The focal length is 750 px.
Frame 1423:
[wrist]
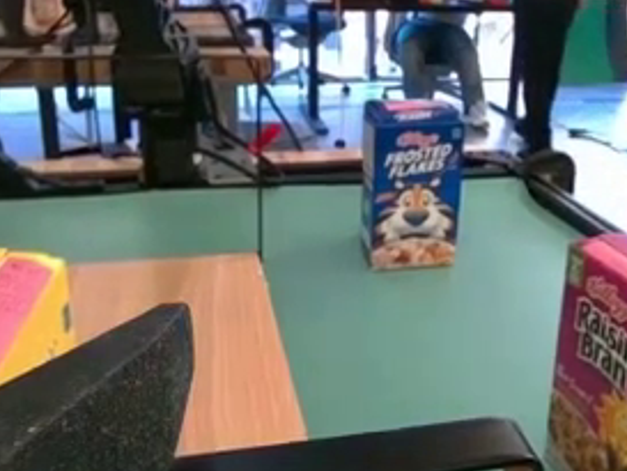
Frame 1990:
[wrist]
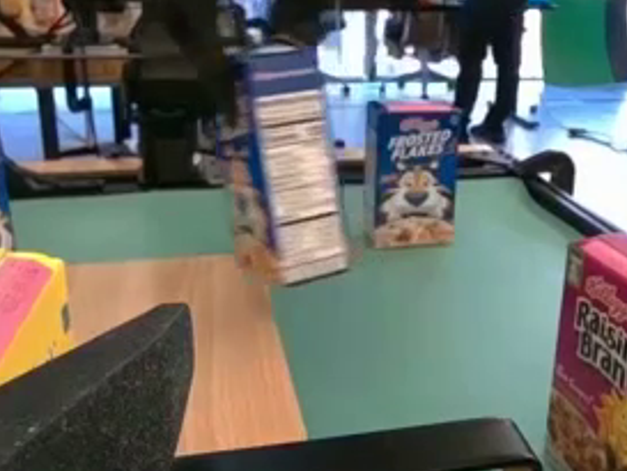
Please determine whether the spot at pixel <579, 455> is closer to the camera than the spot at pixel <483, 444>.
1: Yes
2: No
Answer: 2
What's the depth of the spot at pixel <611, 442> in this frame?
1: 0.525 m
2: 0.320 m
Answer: 2
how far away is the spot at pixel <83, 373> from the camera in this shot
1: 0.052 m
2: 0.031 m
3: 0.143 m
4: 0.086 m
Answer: 4
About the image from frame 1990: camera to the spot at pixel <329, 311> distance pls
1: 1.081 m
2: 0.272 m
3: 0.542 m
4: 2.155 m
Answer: 3
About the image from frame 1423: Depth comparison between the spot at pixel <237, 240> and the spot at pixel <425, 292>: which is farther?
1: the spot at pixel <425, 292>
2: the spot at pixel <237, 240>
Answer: 2
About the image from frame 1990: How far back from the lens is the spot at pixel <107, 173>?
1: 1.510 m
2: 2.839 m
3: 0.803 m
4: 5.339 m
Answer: 3
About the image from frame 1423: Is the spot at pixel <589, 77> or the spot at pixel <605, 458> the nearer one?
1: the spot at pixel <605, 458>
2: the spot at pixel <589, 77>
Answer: 1
